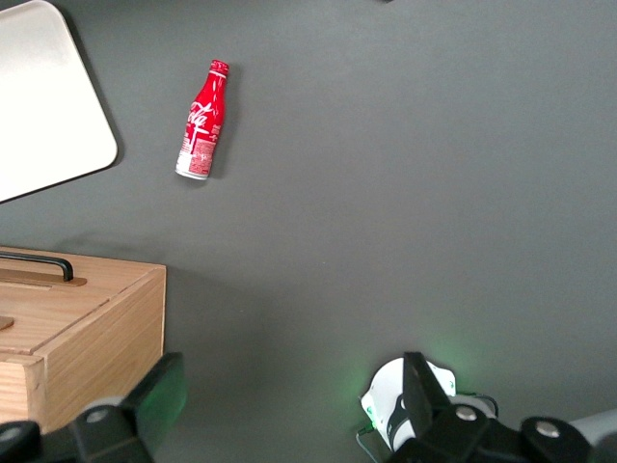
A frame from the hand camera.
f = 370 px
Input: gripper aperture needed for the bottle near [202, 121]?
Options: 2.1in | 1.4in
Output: 2.1in
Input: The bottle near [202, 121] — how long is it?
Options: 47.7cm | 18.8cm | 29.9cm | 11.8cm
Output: 18.8cm
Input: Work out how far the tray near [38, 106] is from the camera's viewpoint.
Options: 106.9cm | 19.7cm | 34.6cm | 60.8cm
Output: 60.8cm
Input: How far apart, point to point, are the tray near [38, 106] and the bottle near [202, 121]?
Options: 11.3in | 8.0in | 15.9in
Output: 11.3in
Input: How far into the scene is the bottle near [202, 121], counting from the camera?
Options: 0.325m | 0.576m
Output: 0.576m
